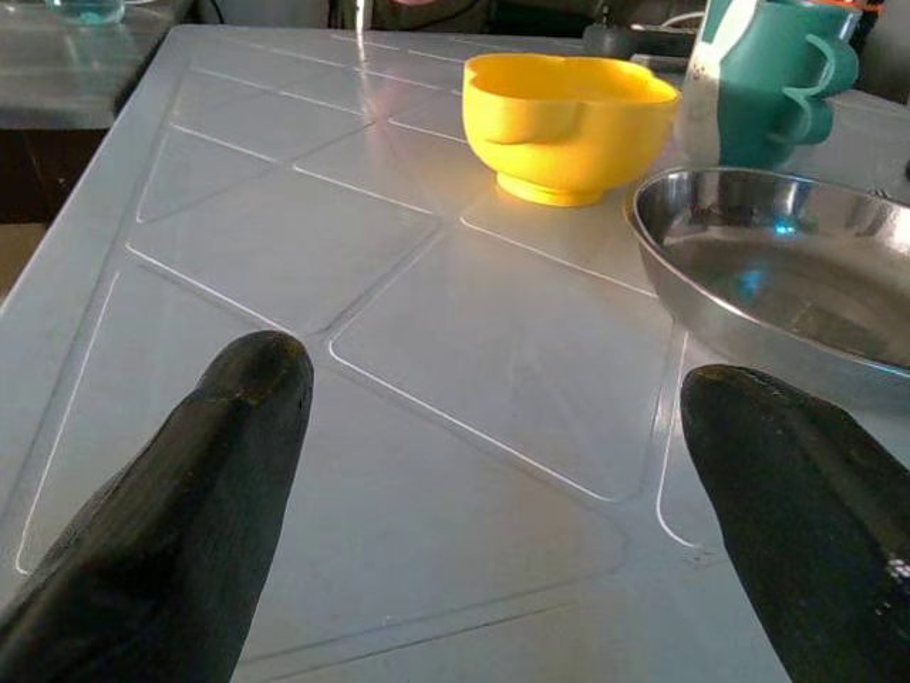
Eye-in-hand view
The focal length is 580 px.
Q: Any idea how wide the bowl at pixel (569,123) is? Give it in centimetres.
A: 9.5cm
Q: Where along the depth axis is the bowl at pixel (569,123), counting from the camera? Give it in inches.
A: 9.7in
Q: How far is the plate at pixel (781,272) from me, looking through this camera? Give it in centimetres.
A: 25.1cm
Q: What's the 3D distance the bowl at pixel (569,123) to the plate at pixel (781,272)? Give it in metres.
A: 0.113m
